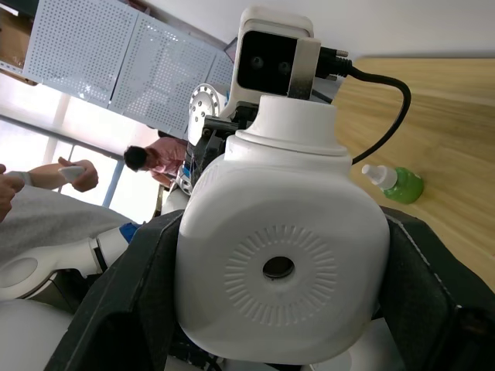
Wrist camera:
| distance camera to the bottle at pixel (401, 185) | 13.9 inches |
| the bottle at pixel (401, 185) measured width | 1.5 inches |
| longest extent of the bottle at pixel (401, 185) | 3.0 inches |
